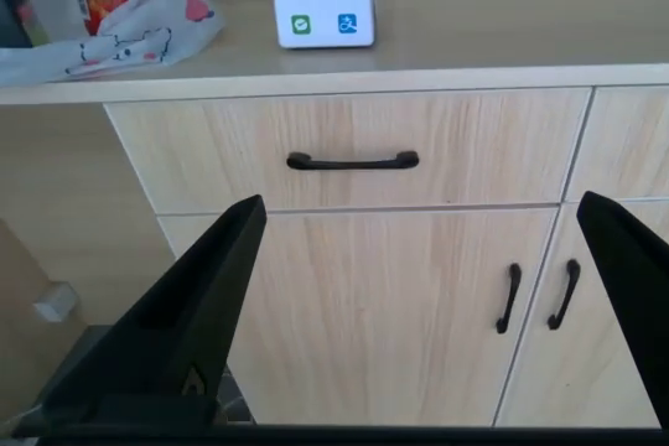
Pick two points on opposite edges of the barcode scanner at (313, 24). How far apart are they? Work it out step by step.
Physical span: about 9.4 cm
Edge pixels: (276, 24), (374, 24)
Span in the image = 374 - 276 = 98 px
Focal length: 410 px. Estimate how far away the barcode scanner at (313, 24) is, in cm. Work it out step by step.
Distance from the camera = focal length * physical span / span in the image = 410 * 9.4 / 98 = 39.3 cm
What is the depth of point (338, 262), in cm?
51.5
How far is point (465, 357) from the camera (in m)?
0.666
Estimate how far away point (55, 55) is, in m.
0.326
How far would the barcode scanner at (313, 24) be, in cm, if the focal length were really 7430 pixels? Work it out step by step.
Distance from the camera = focal length * physical span / span in the image = 7430 * 9.4 / 98 = 712.7 cm
